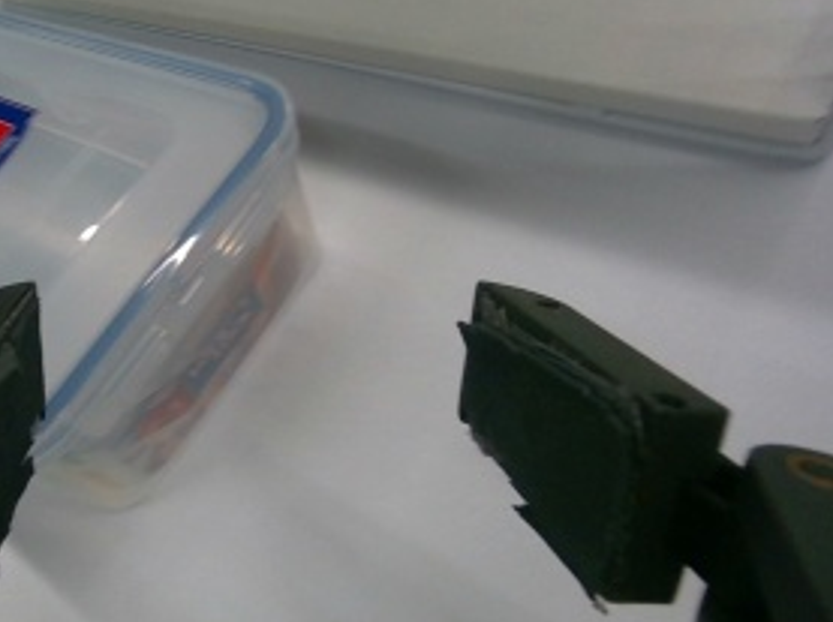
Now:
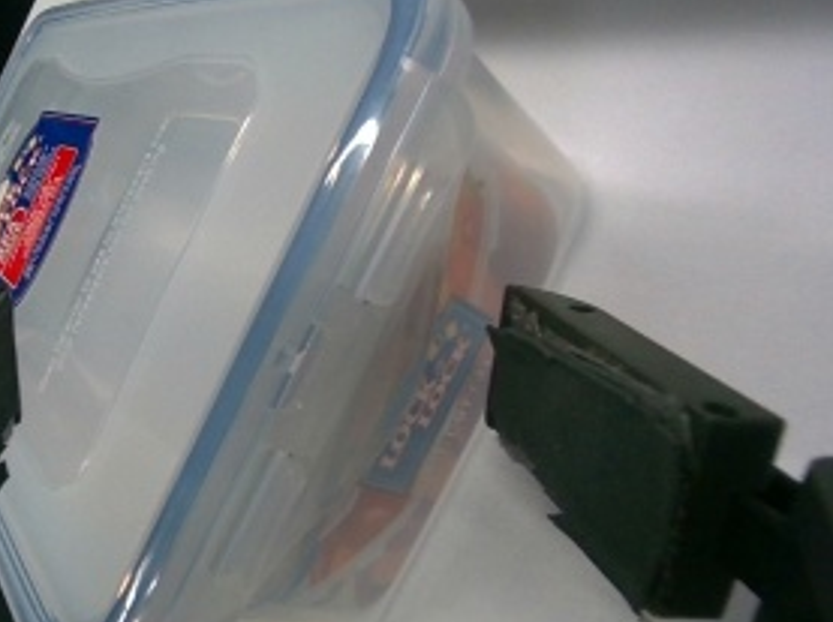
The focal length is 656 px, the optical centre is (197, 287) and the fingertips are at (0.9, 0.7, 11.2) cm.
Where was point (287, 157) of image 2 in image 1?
[187, 181]
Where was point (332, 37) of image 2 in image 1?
[229, 118]
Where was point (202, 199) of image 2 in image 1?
[123, 189]
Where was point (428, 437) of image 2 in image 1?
[215, 366]
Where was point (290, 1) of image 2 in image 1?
[202, 88]
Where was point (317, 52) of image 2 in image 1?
[218, 123]
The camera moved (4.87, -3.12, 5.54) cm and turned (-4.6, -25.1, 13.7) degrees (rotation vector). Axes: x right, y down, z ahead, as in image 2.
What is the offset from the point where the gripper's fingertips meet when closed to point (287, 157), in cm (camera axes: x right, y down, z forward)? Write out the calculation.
In image 1: (187, 181)
Lens distortion: small
Without the rotation = (187, 181) rotated by (4.6, 25.1, -13.7) degrees = (456, 83)
Parallax in x = 456 - 287 = 169 px
Pixels from centre = 456 - 197 = 259 px
Depth = (focal length × move right - pixels from centre × move ahead) / parallax = (656 × 4.87 - 259 × 5.54) / 169 = (3194.72 - 1434.86) / 169 = 1759.86 / 169 = 10.4 cm
Right of the camera = (x - centre x) × depth / focal length = (287 - 197) × 10.4 / 656 = 1.4 cm
Down from the camera = (y - centre y) × depth / focal length = (157 - 287) × 10.4 / 656 = -2.1 cm
Offset = (right, down, depth) - fingertips = (1.4, -2.1, 10.4) - (0.9, 0.7, 11.2) = (0.5, -2.8, -0.8) cm
Would closing now pinch that exact spot? no
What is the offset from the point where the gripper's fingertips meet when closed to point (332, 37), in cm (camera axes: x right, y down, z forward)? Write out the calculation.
In image 1: (229, 118)
Lens distortion: small
Without the rotation = (229, 118) rotated by (4.6, 25.1, -13.7) degrees = (489, -4)
Parallax in x = 489 - 332 = 157 px
Pixels from centre = 489 - 197 = 292 px
Depth = (focal length × move right - pixels from centre × move ahead) / parallax = (656 × 4.87 - 292 × 5.54) / 157 = (3194.72 - 1617.68) / 157 = 1577.04 / 157 = 10.0 cm
Right of the camera = (x - centre x) × depth / focal length = (332 - 197) × 10.0 / 656 = 2.1 cm
Down from the camera = (y - centre y) × depth / focal length = (37 - 287) × 10.0 / 656 = -3.8 cm
Offset = (right, down, depth) - fingertips = (2.1, -3.8, 10.0) - (0.9, 0.7, 11.2) = (1.2, -4.5, -1.2) cm
Would closing now pinch that exact spot? no
